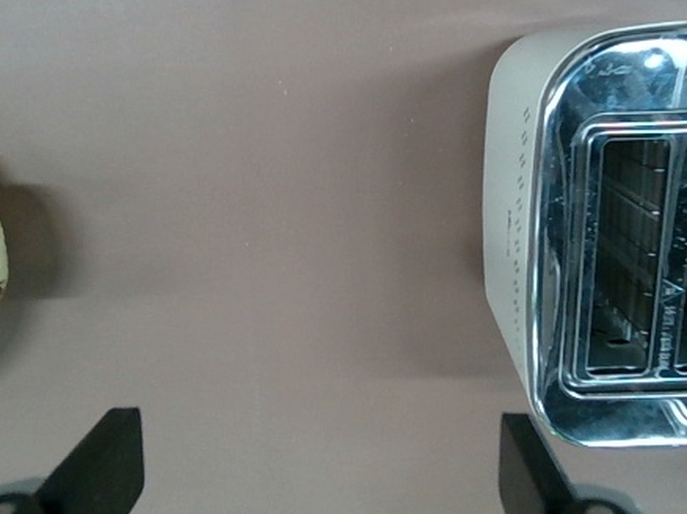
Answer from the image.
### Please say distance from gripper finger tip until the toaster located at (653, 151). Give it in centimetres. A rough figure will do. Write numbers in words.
twenty-six centimetres

